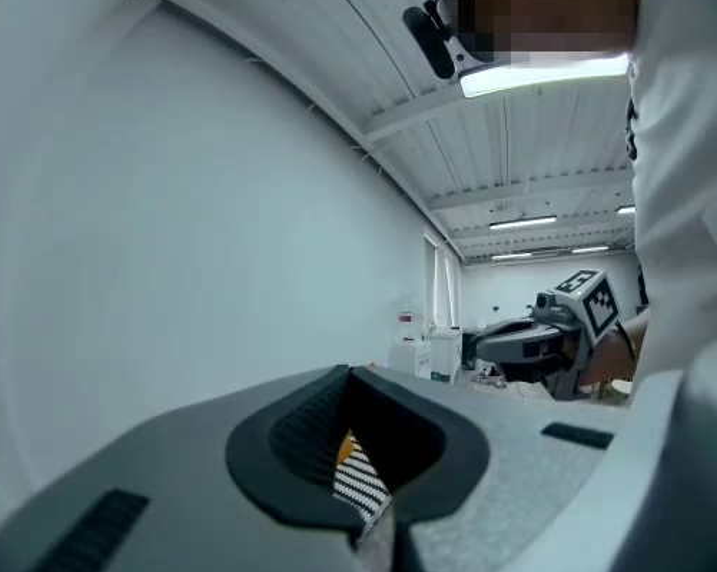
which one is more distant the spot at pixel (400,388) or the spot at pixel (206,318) The spot at pixel (206,318)
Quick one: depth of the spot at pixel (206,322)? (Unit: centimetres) 92.4 centimeters
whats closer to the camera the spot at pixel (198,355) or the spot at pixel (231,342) The spot at pixel (198,355)
